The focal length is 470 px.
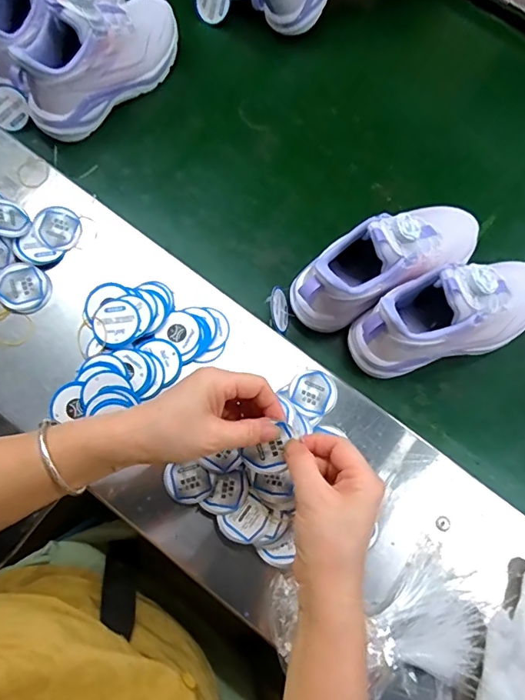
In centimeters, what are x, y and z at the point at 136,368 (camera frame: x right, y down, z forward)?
(-12.4, 1.9, 45.4)

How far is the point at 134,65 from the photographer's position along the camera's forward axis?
56.5 cm

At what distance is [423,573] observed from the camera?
42.0cm

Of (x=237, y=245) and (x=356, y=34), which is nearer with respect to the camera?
(x=237, y=245)

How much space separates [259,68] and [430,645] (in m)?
0.670

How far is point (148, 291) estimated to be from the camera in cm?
48.7

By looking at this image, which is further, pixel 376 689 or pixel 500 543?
pixel 500 543

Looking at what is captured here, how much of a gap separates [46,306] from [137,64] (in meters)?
0.311

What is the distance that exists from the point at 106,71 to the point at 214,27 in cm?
18.4

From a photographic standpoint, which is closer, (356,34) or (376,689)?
(376,689)

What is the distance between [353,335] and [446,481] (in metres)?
0.180

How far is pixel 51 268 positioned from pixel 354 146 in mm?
390

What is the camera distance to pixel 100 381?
17.25 inches

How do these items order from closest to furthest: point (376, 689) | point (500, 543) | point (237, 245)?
point (376, 689)
point (500, 543)
point (237, 245)

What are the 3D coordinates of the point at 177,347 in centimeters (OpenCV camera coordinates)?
(-8.5, -0.2, 46.8)

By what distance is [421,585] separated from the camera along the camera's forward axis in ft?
1.354

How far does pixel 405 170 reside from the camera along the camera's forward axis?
60.1 cm

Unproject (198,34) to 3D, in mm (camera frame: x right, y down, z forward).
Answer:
(-85, -407, 641)

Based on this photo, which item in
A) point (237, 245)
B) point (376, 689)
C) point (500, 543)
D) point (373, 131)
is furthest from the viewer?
point (373, 131)

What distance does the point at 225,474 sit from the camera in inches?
16.82

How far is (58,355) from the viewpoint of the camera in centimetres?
44.9

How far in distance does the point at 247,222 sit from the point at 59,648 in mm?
455

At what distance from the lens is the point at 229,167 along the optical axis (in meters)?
0.586
